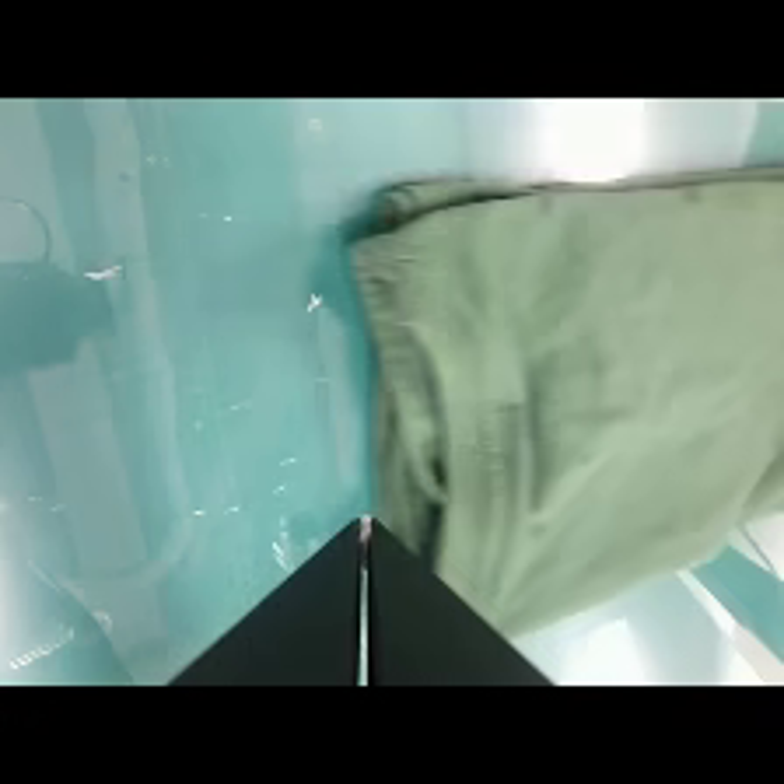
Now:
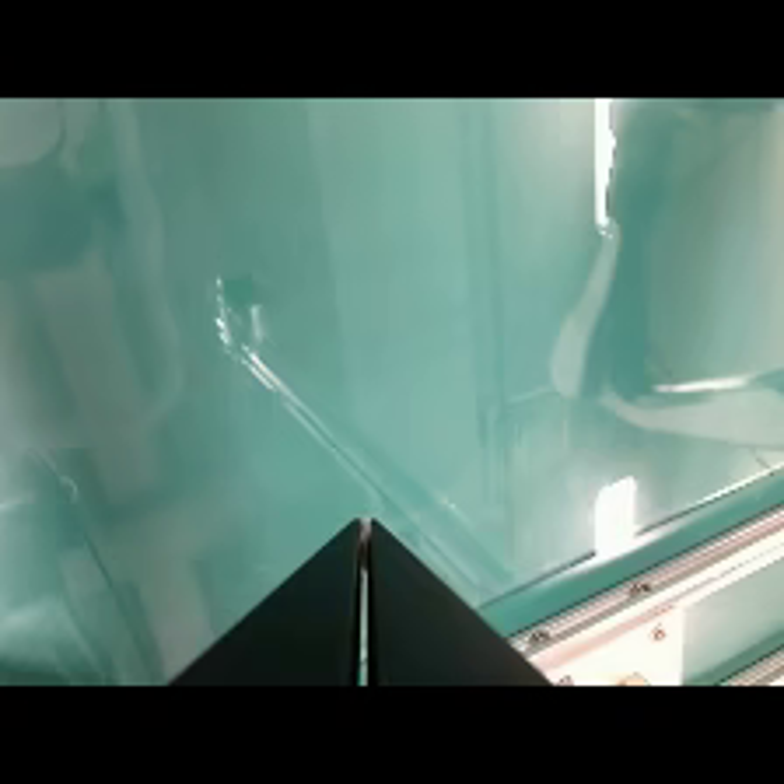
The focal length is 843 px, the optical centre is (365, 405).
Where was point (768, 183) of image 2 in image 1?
out of view
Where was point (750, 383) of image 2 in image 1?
out of view
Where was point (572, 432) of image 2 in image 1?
out of view
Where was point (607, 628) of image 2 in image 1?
out of view
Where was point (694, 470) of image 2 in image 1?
out of view
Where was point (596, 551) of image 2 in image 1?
out of view
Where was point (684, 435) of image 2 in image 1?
out of view
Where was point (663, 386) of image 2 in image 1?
out of view
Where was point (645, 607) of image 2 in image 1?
out of view
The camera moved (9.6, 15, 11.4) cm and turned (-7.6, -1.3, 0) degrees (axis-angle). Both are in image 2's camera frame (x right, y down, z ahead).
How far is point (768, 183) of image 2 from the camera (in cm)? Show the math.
Match in image 1: out of view, so can't triangulate
Depth by eye ≈ 40.6 cm
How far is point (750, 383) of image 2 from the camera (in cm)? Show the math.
Match in image 1: out of view, so can't triangulate
Depth by eye ≈ 45.4 cm
